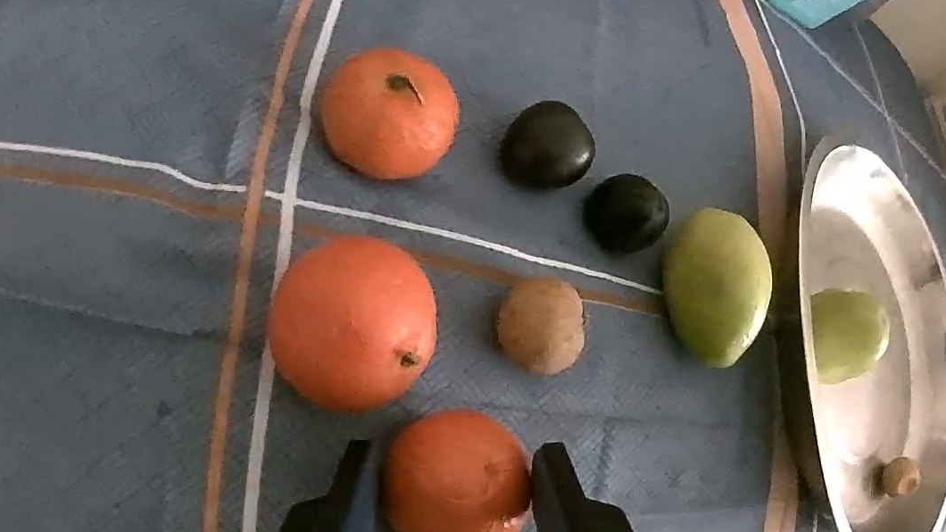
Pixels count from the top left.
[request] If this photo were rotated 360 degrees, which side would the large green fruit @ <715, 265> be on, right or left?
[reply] right
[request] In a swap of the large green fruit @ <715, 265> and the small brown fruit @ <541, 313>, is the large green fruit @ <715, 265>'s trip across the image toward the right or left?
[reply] left
